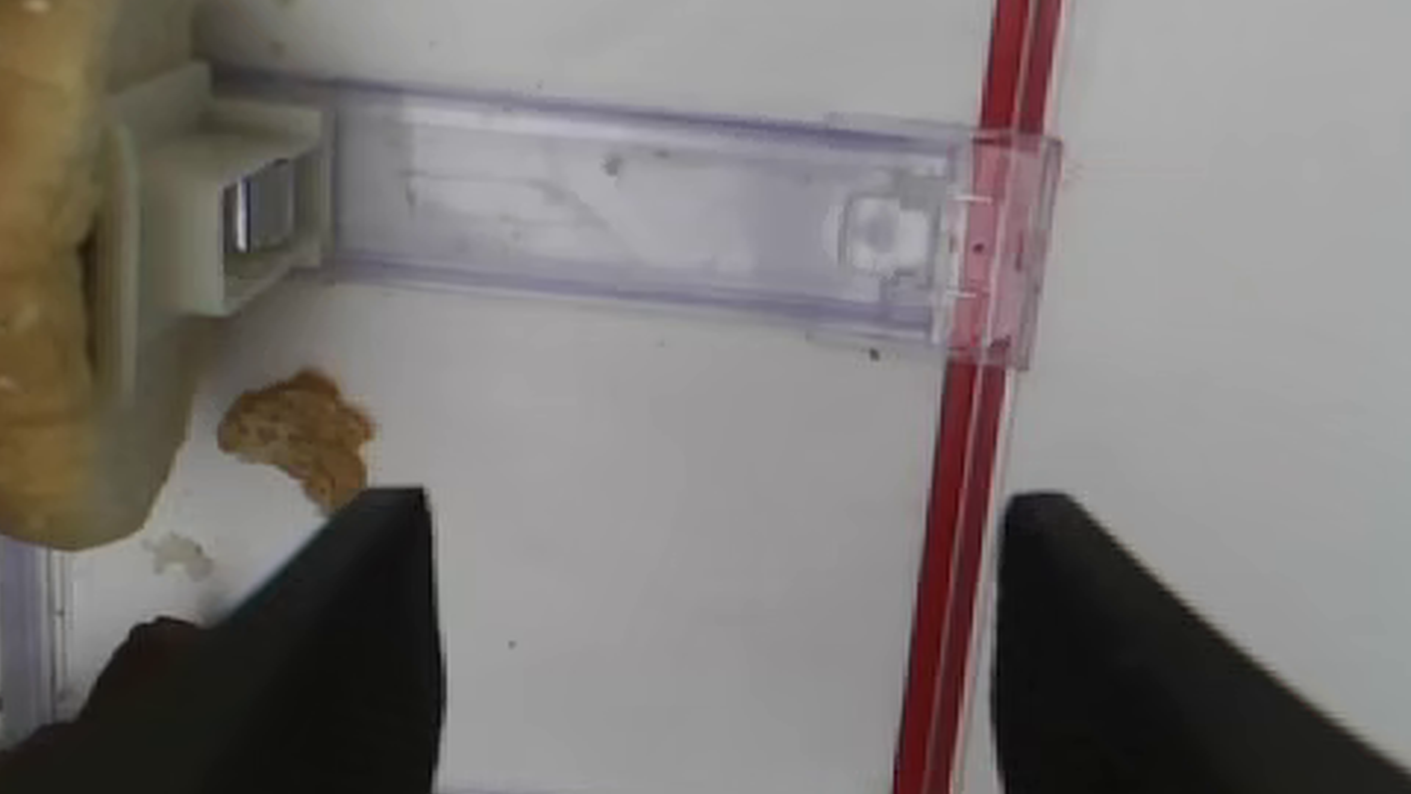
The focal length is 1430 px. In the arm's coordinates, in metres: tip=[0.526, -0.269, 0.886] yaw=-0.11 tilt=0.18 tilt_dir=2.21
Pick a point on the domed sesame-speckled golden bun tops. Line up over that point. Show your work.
Domed sesame-speckled golden bun tops: at (22, 224)
Where the gripper would land: (804, 233)
Error right in the picture ≈ -0.083 m
Error up in the picture ≈ 0.019 m
Picture right, in the arm's axes = (cos(yaw), sin(yaw)) = (cos(-0.11), sin(-0.11)) = (0.994, -0.110)
Picture up, in the arm's axes = (-sin(yaw), cos(yaw)) = (0.110, 0.994)
Move = error right × picture right + error up × picture up = -0.083 × (0.994, -0.110) + 0.019 × (0.110, 0.994) = (-0.080, 0.028) m
Goal = tip + move = (0.526, -0.269) + (-0.080, 0.028) = (0.446, -0.241) m
Length of the move = √((-0.080)² + 0.028²) = 0.085 m
Lined up before the move (within 0.02 m)? 0.085 ≥ 0.02, so no
